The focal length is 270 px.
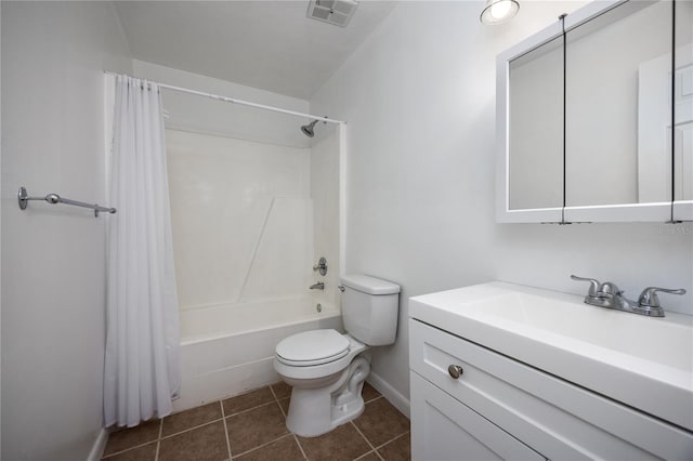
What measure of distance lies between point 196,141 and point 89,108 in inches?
47.5

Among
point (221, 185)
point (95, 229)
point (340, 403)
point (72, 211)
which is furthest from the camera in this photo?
point (221, 185)

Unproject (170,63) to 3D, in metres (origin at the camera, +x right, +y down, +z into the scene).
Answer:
(-1.47, -1.40, 2.24)

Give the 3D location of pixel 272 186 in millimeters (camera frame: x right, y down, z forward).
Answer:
(-761, -450, 2752)

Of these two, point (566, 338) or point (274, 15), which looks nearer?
point (566, 338)

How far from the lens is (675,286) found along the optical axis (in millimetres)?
714

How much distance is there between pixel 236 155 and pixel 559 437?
2.77 metres

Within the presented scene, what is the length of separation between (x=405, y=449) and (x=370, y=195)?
1.45m

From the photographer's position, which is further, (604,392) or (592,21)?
(592,21)

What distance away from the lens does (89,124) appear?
1251 millimetres

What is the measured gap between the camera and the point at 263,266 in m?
2.70

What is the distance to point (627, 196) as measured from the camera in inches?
30.1

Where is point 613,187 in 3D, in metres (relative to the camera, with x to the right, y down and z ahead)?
(0.80, -0.13, 0.80)

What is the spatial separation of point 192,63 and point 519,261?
2.75m

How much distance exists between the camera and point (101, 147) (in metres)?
1.38

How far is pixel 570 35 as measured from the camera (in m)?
0.87

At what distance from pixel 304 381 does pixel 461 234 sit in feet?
3.53

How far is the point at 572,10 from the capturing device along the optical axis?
897 mm

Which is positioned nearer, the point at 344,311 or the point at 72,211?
the point at 72,211

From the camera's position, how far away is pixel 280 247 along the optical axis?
2771 mm

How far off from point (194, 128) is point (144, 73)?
1.73 ft

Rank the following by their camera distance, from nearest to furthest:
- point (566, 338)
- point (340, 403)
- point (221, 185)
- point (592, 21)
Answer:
point (566, 338) → point (592, 21) → point (340, 403) → point (221, 185)

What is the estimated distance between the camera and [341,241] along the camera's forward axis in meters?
2.20
